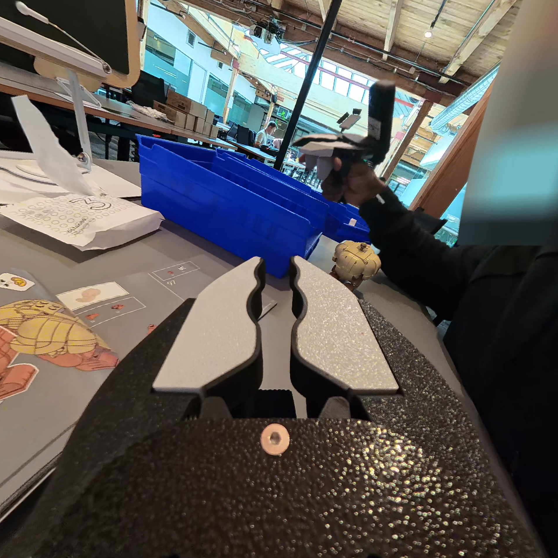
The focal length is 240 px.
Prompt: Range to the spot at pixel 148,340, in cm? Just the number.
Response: 7.6

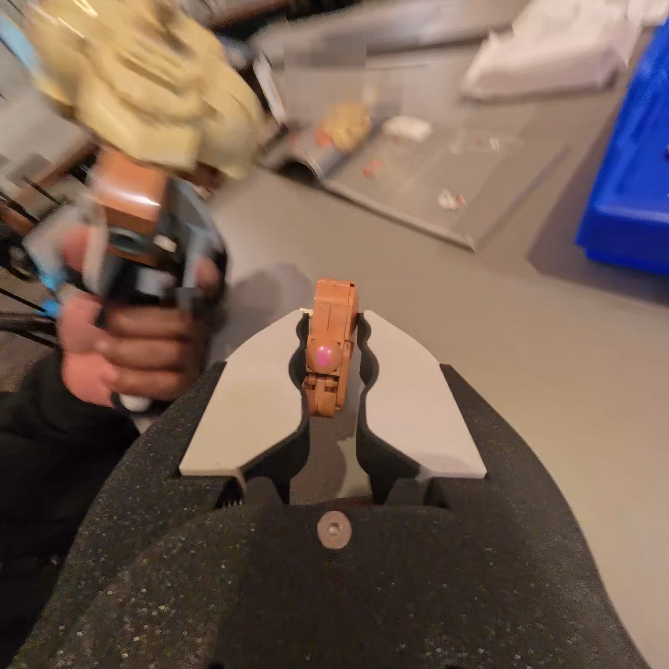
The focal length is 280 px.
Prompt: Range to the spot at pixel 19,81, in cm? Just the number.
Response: 447.6

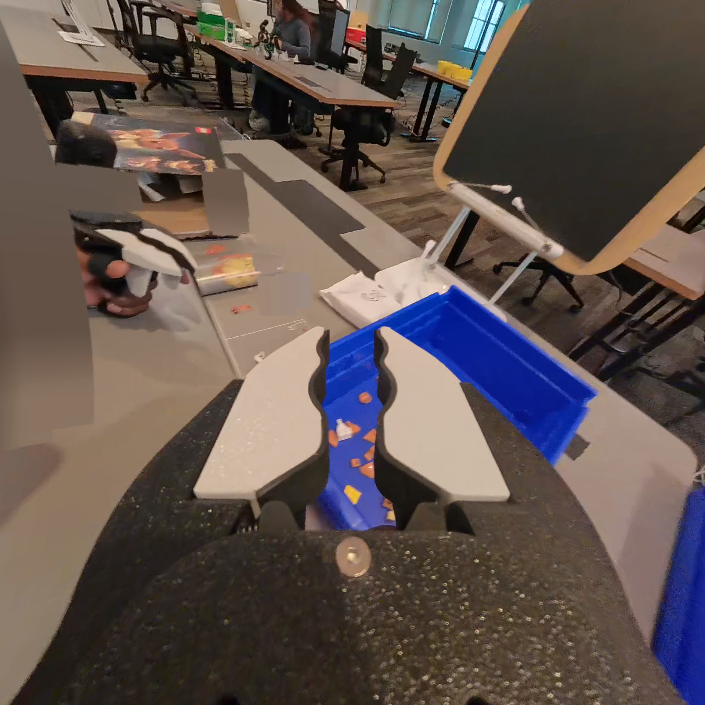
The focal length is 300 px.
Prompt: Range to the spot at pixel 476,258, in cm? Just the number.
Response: 244.2

